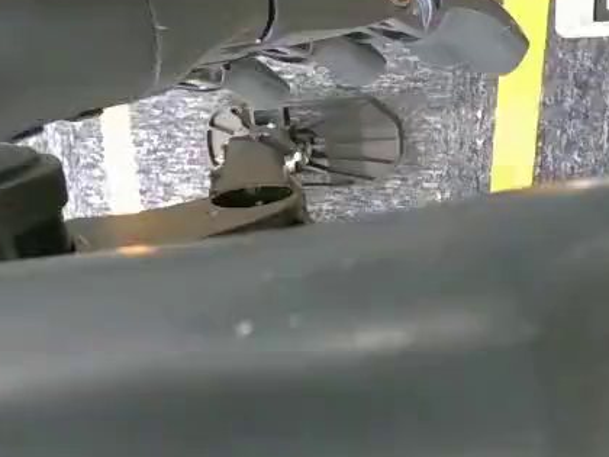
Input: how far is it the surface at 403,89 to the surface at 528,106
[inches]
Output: 5.3 inches or so.
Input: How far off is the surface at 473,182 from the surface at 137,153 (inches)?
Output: Around 17.5 inches, point to point.
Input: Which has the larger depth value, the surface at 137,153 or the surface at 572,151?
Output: It would be the surface at 137,153.
